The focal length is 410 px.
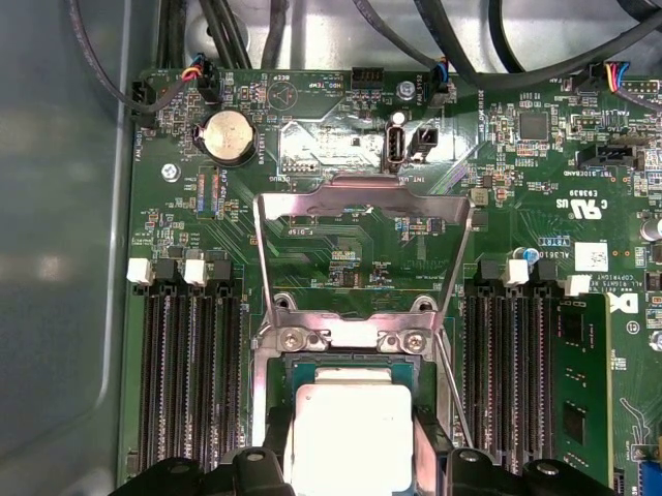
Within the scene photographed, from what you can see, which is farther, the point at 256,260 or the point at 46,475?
the point at 256,260

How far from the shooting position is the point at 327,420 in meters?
0.147

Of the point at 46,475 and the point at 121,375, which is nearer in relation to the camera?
the point at 46,475

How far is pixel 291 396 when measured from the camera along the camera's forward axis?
0.505ft

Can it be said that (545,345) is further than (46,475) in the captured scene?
Yes

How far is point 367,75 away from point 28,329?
145mm

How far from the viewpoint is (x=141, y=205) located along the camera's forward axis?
0.540ft

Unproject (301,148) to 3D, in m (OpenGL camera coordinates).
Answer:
(-0.011, 0.042, -0.166)

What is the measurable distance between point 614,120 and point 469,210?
0.072 metres

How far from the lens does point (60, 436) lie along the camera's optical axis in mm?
129

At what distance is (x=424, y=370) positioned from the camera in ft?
0.514

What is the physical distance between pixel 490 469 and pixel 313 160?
0.396 feet

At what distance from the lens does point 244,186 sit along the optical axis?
0.541ft

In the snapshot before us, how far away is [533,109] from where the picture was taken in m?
0.166

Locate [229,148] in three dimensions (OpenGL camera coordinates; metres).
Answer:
(-0.039, 0.041, -0.160)

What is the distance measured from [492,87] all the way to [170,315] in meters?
0.152

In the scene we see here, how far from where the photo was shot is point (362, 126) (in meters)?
0.166
